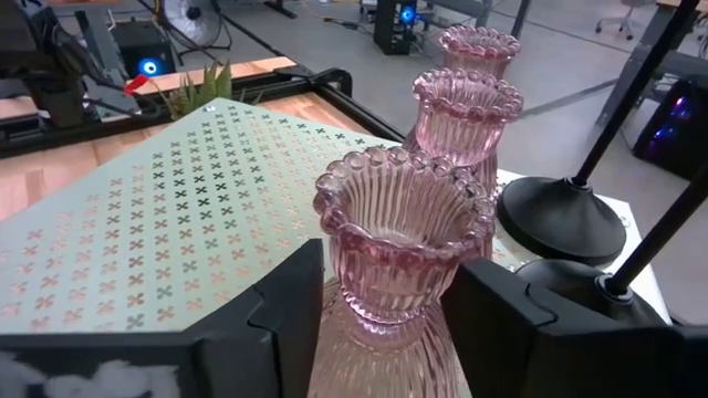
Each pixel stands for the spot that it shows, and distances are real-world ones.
Euclidean the point at 102,304–the point at 674,148: 281.4 centimetres
estimated depth of the point at 585,132: 246.1 centimetres
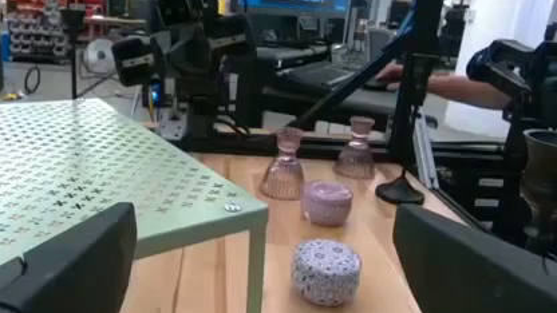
Euclidean the point at 340,2–the point at 60,312: 128.0 centimetres
estimated depth of the point at 107,300: 8.5 centimetres
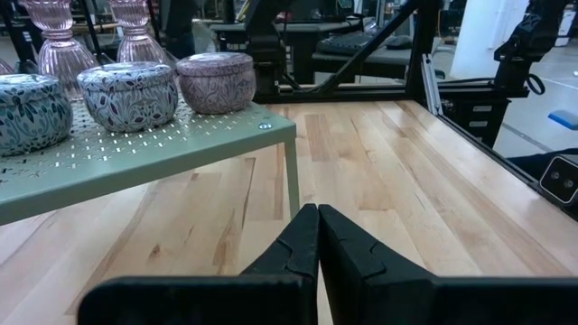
Euclidean the point at 133,70–the point at 146,166: 7.8 centimetres
estimated depth of the point at 278,152: 47.0 centimetres
